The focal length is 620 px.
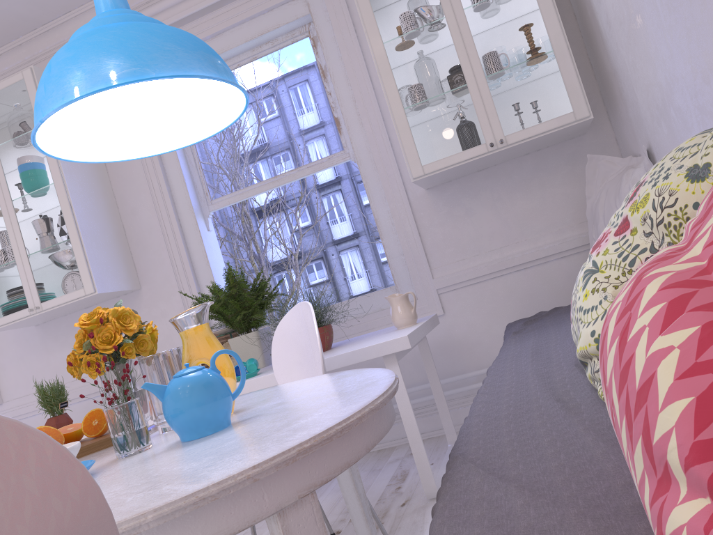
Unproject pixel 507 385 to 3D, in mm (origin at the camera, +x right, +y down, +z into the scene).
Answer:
(376, 294, 1540)

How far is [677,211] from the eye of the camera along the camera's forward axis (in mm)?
1051

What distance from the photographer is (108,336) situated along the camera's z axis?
146 centimetres

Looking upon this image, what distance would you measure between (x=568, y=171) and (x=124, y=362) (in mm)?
2318

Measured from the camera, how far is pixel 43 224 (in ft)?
11.1

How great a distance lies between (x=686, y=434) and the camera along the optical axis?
472 mm

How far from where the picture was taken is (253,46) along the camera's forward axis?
3573mm

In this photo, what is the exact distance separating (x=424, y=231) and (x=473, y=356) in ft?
2.27

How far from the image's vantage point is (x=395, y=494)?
2481 mm

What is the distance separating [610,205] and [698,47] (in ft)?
3.76

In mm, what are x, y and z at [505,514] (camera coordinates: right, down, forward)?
(191, 317, 792)

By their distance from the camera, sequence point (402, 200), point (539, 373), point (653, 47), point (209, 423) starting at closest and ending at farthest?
1. point (209, 423)
2. point (539, 373)
3. point (653, 47)
4. point (402, 200)

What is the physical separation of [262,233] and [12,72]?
3489 millimetres

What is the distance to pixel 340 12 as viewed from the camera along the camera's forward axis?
10.8 ft

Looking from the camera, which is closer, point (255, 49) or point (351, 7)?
point (351, 7)

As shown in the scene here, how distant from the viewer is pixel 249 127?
3632mm

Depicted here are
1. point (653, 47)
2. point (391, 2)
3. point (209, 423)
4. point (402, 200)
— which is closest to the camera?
point (209, 423)

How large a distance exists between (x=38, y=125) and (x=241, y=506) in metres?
1.09

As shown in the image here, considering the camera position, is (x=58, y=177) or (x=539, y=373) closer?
(x=539, y=373)

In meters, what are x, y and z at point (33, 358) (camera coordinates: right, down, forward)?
(-2.05, 0.58, 3.93)

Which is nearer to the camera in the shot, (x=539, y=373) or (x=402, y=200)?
(x=539, y=373)

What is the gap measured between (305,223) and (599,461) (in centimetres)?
620

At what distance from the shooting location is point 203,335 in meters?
1.43
